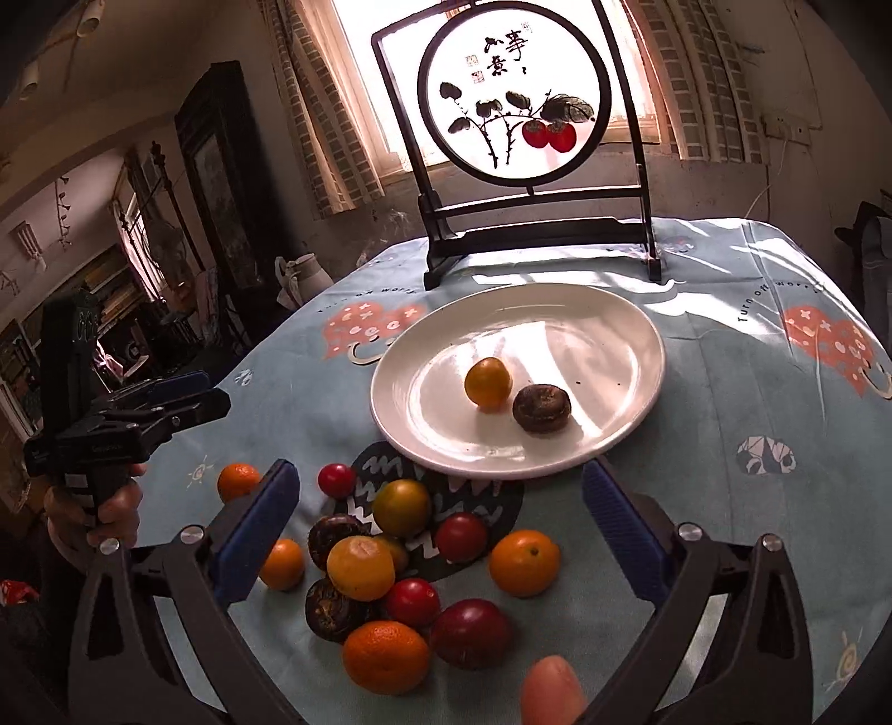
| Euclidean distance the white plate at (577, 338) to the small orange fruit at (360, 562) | 26.8cm |
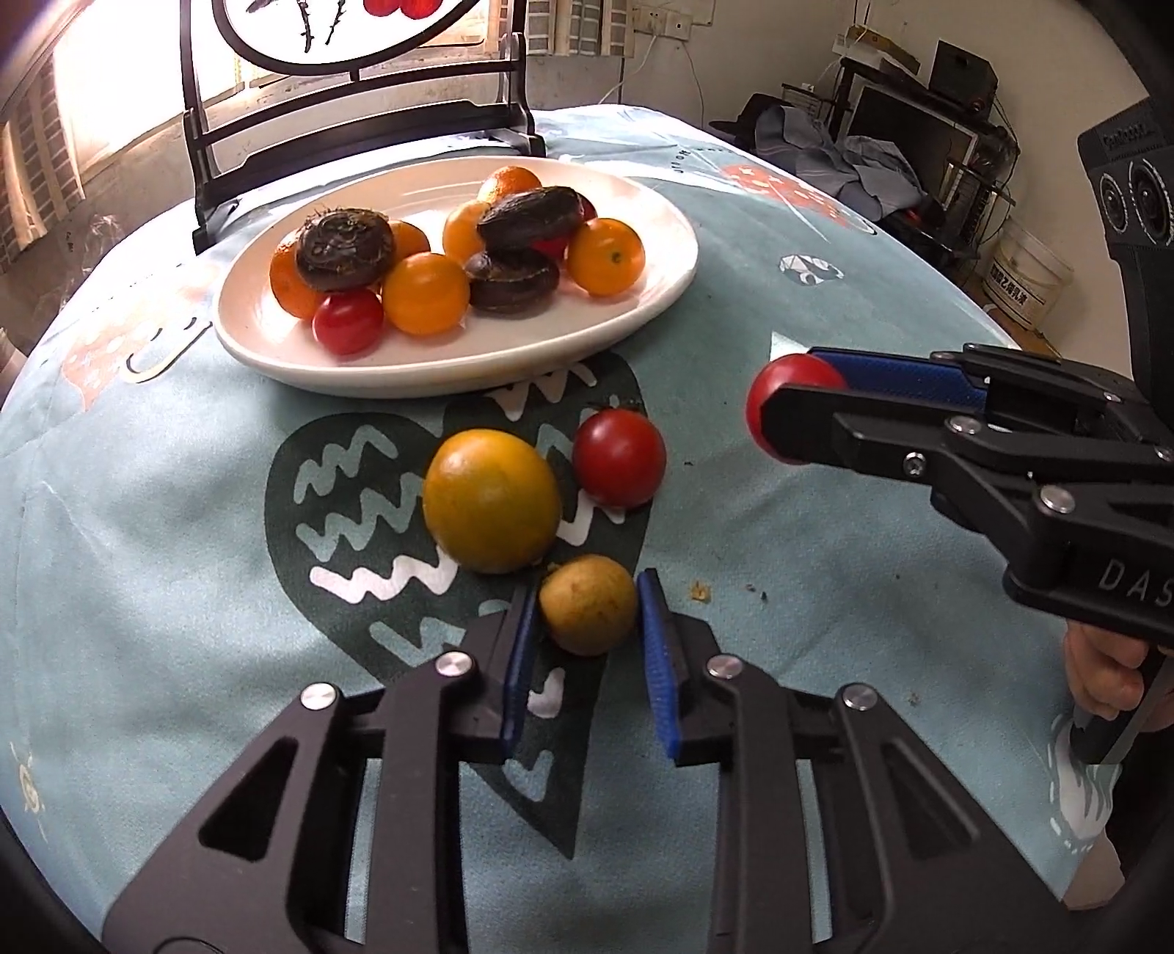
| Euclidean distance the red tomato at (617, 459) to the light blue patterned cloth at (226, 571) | 13.9cm |
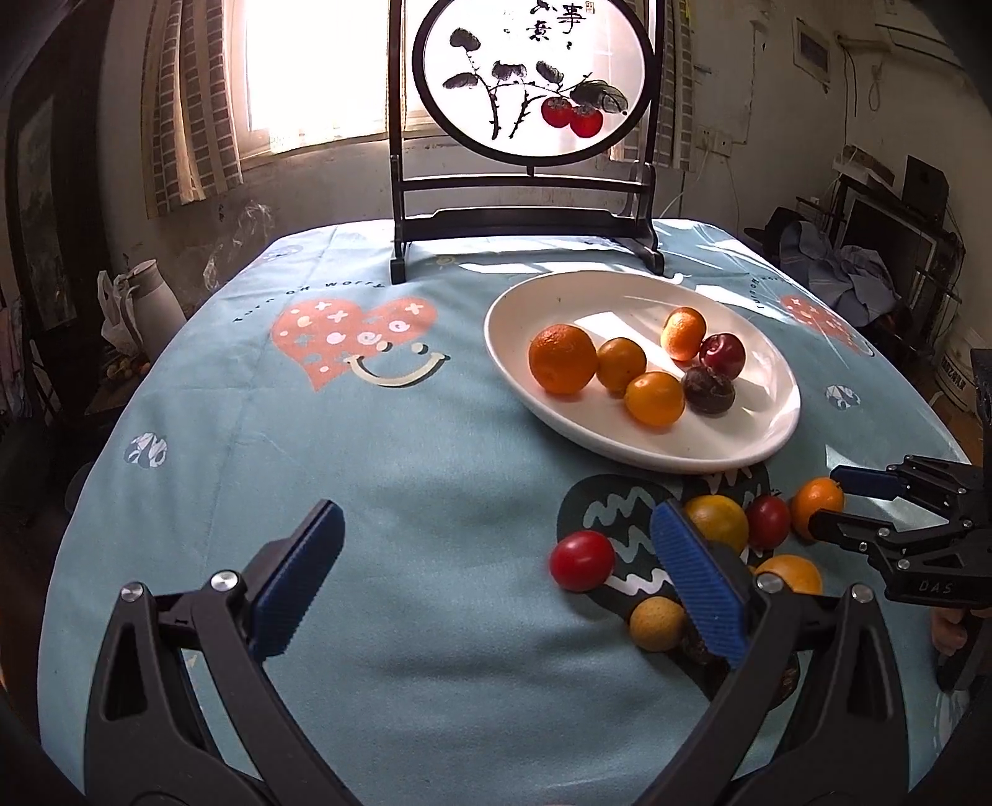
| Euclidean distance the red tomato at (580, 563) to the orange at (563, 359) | 12.6cm |
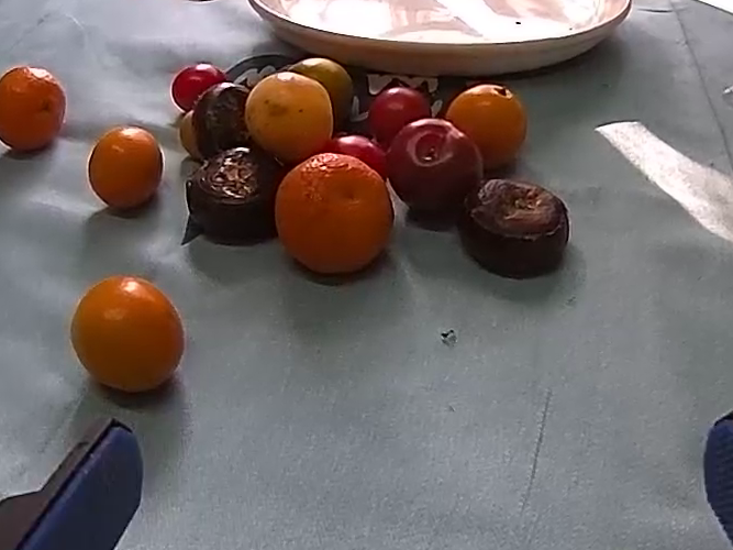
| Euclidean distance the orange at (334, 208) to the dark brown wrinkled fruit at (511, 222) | 6.5cm |
